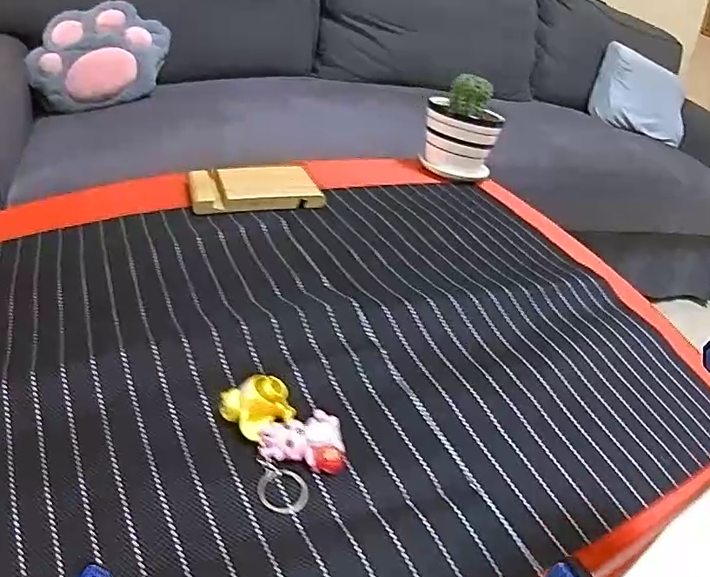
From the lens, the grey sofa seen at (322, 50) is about 123.8 centimeters away.
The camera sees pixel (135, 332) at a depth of 34.1 centimeters.
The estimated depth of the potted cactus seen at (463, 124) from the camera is 60.9 centimeters.
